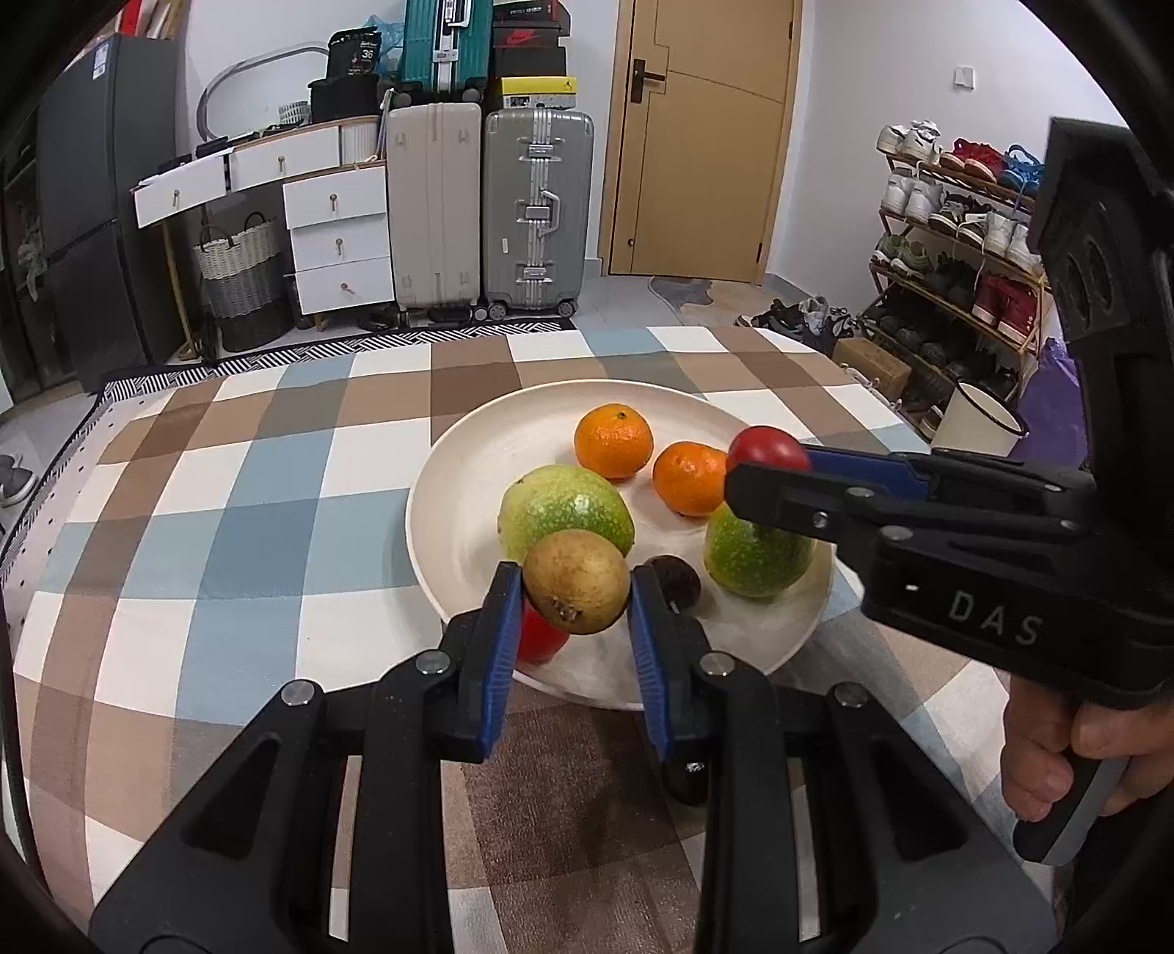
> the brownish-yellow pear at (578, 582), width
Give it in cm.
2.7 centimeters.
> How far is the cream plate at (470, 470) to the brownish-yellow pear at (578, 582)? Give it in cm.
13.2 centimeters.
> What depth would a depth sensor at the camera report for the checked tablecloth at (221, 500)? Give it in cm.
20.6 centimeters.
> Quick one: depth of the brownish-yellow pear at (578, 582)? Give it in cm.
10.7 centimeters.
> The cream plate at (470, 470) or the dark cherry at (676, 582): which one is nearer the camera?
The dark cherry.
